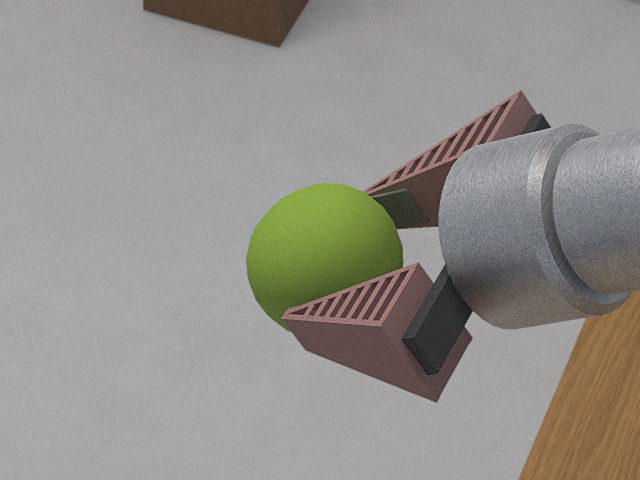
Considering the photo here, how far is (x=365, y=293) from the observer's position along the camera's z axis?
2.796 ft

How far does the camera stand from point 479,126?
35.62 inches

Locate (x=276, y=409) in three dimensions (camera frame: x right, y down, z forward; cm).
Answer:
(-4.2, 16.4, 223.1)

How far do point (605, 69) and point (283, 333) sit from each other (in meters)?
0.550

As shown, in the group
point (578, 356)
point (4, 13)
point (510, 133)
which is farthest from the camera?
point (4, 13)

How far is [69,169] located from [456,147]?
5.209ft

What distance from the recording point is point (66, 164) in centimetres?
246.5

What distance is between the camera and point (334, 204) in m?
0.896

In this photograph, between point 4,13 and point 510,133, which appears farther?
point 4,13

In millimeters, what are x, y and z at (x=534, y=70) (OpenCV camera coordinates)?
(242, -191, 2599)

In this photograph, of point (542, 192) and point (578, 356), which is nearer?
point (542, 192)

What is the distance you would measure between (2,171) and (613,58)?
27.75 inches

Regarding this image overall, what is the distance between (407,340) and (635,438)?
39.8 cm

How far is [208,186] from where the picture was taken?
2448mm

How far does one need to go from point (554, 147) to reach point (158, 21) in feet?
6.070

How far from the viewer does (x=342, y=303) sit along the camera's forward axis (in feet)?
2.842

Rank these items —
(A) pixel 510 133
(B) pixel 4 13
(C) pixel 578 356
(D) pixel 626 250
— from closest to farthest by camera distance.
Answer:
(D) pixel 626 250, (A) pixel 510 133, (C) pixel 578 356, (B) pixel 4 13

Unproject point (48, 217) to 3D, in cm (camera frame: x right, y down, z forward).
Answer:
(-28.4, -2.4, 240.7)

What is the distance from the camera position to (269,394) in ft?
7.362

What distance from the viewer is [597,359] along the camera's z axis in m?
1.231

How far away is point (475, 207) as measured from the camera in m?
0.826

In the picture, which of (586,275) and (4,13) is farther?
(4,13)

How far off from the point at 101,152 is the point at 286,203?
1.591m
